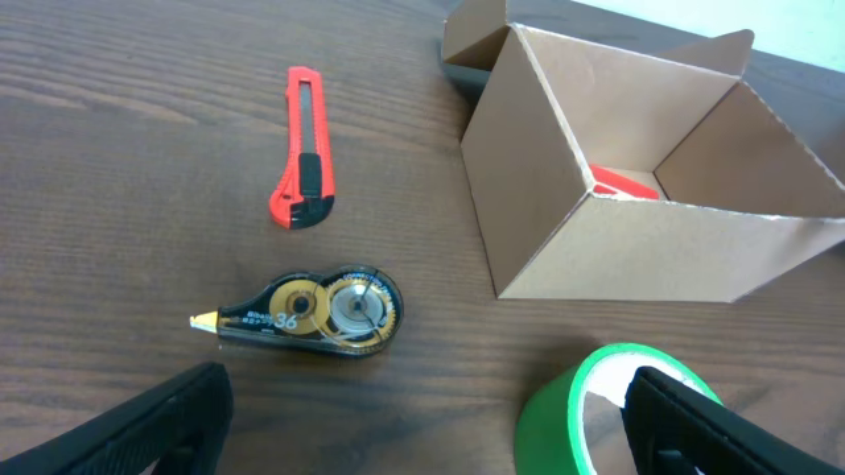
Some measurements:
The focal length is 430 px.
To center on the green roll at (596, 409), the arm must translate right.
The gripper's remaining advance to be level with the green roll at (596, 409) is 11.2 cm.
In the tool frame, the up-or-down offset from the tool line to the green roll at (596, 409) is 13.1 cm down.
